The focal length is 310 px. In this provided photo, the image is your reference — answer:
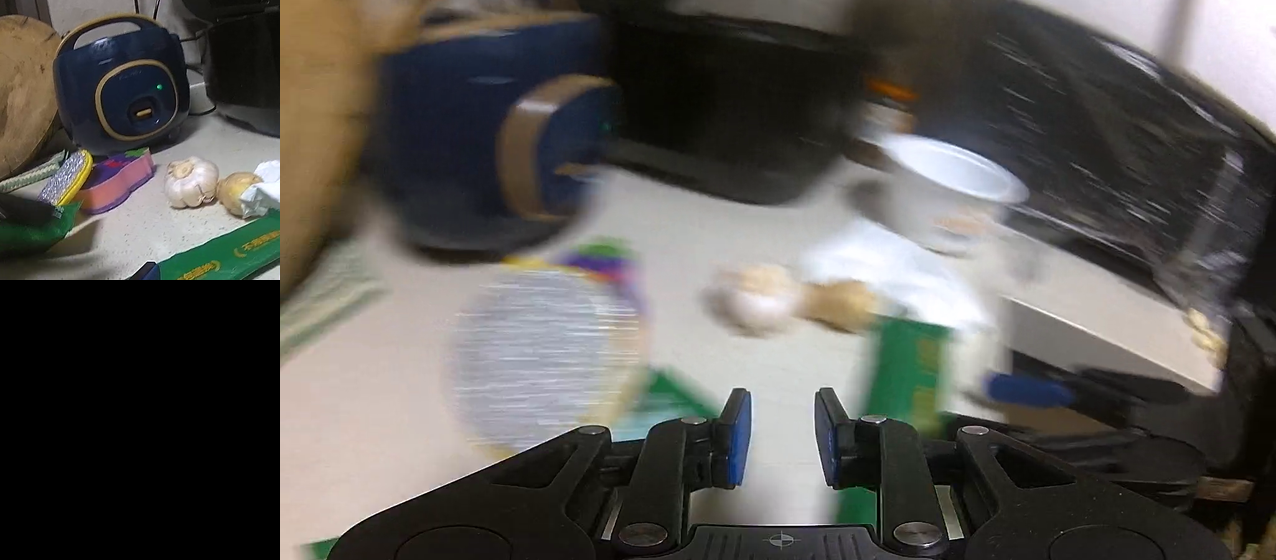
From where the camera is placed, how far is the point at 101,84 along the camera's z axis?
429mm

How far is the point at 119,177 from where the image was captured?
1.137ft

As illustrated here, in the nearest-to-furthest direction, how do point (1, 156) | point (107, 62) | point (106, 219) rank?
point (106, 219)
point (107, 62)
point (1, 156)

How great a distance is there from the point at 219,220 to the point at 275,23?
0.25 meters

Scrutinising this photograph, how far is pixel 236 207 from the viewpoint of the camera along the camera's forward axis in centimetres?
23.1

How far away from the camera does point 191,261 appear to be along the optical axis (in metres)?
0.18

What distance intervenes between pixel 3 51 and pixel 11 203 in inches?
20.36

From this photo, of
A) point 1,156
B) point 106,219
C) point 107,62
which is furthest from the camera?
point 1,156

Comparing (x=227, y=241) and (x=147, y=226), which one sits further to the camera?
(x=147, y=226)

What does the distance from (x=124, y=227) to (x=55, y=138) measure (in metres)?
0.40

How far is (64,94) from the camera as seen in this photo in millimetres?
478

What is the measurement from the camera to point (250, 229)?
194 millimetres

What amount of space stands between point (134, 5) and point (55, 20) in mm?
169

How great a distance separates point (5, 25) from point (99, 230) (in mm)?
510

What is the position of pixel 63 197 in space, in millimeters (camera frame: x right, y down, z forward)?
(-76, 54, 306)

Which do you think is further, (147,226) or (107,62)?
(107,62)

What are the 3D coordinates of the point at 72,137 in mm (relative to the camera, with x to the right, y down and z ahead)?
(-110, -6, 509)

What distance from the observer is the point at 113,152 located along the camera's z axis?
0.48 m

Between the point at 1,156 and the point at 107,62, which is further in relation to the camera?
the point at 1,156

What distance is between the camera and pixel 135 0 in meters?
0.63

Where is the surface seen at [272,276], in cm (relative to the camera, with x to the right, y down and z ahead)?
(7.9, 8.3, 16.8)

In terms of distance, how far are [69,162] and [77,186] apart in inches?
2.29

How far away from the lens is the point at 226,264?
0.17 metres
